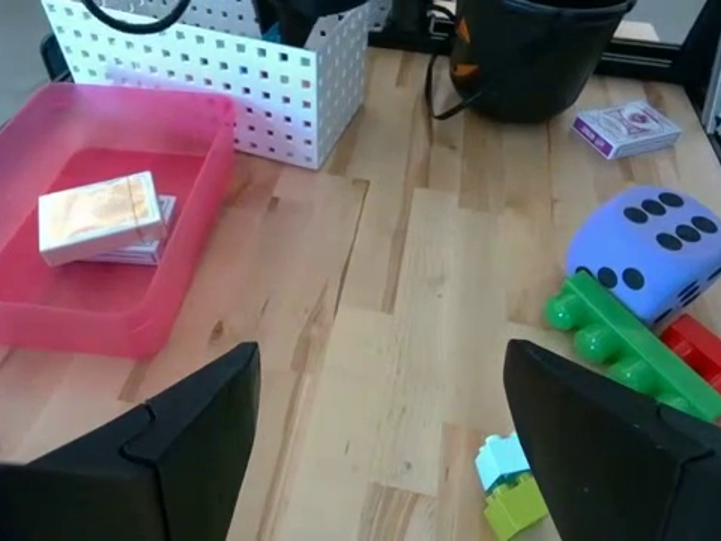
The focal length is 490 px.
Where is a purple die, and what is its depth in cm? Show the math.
Pixel: (654, 245)
Endpoints: (594, 213), (708, 285)
Size in pixels = sqrt((708 - 594)^2 + (285 - 213)^2) = 135 px
True size: about 9.2 cm
Depth = focal length * true size / size in pixels = 490 * 9.2 / 135 = 33.4 cm
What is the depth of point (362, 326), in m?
0.37
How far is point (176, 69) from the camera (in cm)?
45.4
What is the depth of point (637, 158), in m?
0.52
